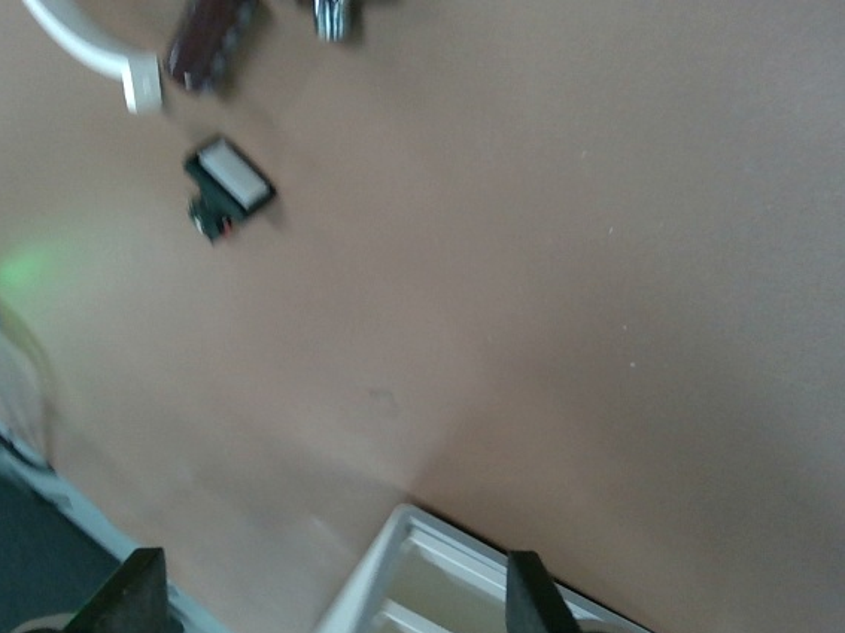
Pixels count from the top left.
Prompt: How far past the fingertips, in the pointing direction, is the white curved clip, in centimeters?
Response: 19 centimetres

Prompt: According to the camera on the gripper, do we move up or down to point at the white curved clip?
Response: up

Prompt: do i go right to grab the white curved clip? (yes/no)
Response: no

